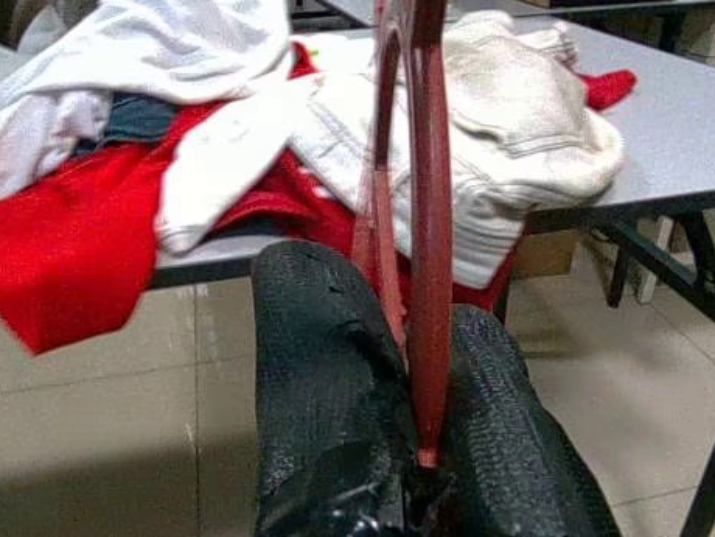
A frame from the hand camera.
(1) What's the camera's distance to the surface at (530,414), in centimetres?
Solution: about 6.6 cm
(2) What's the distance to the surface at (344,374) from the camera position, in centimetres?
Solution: about 6.6 cm
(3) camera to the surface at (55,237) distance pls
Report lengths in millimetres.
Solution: about 375 mm
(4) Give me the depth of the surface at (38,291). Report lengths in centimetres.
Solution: about 34.2 cm
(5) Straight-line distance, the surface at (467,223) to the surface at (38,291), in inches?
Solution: about 9.5 in
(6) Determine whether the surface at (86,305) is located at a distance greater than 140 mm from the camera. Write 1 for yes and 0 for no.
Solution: 1
